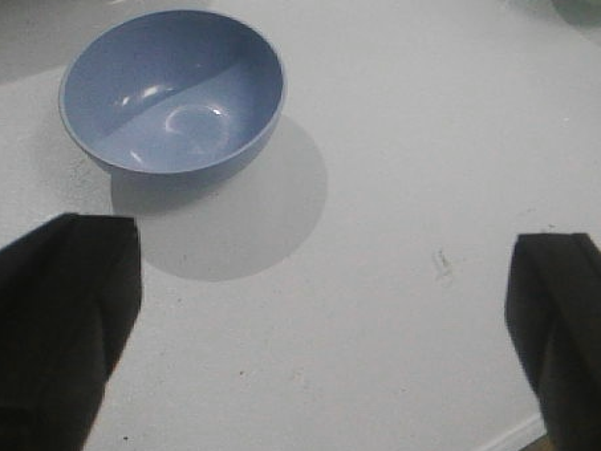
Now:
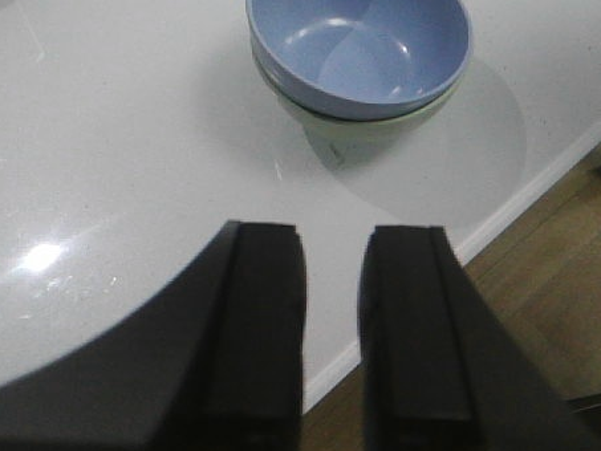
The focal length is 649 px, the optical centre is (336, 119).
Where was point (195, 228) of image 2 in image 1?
[285, 307]
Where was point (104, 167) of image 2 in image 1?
[207, 220]
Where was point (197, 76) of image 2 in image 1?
[313, 148]
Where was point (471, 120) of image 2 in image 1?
hidden
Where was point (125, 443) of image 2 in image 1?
on the gripper
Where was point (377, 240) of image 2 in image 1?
on the gripper
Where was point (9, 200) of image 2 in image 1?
hidden
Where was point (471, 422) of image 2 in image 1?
on the gripper
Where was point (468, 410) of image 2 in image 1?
on the gripper
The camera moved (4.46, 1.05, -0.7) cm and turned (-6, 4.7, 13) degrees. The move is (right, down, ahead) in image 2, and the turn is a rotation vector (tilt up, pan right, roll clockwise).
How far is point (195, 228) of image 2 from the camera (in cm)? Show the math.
In image 1: (285, 307)
Lens distortion: small
Without the rotation = (285, 307) rotated by (6, -4.7, -13) degrees = (269, 249)
Parallax in x = 269 − 195 = 74 px
Pixels from centre = 269 − 336 = -67 px
Depth = (focal length × move right − pixels from centre × move ahead) / parallax = (649 × 4.46 − (-67) × (-0.7)) / 74 = (2894.54 − 46.9) / 74 = 2847.64 / 74 = 38.5 cm
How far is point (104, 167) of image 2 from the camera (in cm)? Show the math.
In image 1: (207, 220)
Lens distortion: small
Without the rotation = (207, 220) rotated by (6, -4.7, -13) degrees = (172, 186)
Parallax in x = 172 − 104 = 68 px
Pixels from centre = 172 − 336 = -164 px
Depth = (focal length × move right − pixels from centre × move ahead) / parallax = (649 × 4.46 − (-164) × (-0.7)) / 68 = (2894.54 − 114.8) / 68 = 2779.74 / 68 = 40.9 cm
